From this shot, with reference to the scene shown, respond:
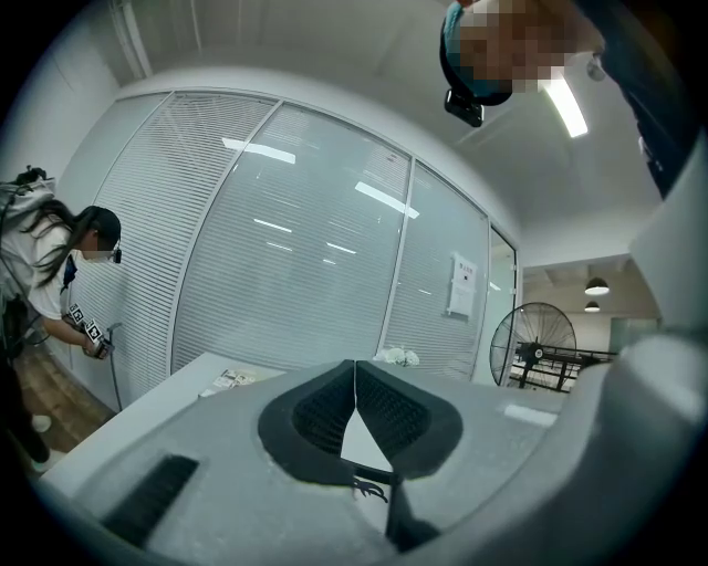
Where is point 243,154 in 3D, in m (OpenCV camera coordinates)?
(-0.626, -0.719, 0.705)

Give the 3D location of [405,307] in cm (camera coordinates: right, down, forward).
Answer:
(31.3, 16.7, 99.7)

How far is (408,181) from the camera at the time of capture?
1087 mm

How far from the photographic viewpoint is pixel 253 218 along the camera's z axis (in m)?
0.727

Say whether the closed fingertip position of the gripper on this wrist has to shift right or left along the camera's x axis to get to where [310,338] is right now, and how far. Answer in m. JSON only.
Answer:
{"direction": "left", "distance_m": 0.229}

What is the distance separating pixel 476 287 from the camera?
1298 millimetres

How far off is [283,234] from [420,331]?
3.291 feet

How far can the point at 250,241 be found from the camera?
71.9 centimetres

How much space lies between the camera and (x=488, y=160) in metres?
1.610

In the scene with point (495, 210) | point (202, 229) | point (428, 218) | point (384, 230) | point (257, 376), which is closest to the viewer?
point (257, 376)

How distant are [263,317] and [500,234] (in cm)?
255.1

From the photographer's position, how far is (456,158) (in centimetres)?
139.6

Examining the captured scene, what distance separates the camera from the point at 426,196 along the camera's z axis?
3.746 feet

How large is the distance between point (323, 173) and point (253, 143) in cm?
47.0

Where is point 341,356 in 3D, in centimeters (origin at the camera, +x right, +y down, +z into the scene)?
(-7.1, 40.3, 83.9)

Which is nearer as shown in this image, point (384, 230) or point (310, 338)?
point (310, 338)

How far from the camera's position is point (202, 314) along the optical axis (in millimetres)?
619

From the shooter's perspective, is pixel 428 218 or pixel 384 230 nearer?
pixel 384 230

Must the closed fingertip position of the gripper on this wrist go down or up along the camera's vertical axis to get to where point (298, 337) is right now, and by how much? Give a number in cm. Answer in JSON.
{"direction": "down", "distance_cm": 22.7}

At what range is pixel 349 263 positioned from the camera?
885mm

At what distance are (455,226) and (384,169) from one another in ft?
2.432

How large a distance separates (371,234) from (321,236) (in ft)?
0.946

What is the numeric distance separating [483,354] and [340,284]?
62.28 inches

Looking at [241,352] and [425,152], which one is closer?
[241,352]

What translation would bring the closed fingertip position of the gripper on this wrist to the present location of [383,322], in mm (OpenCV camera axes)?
(156, 185, 822)

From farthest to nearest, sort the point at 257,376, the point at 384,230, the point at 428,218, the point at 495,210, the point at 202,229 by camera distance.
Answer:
the point at 495,210, the point at 428,218, the point at 384,230, the point at 202,229, the point at 257,376

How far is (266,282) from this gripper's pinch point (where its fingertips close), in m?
0.761
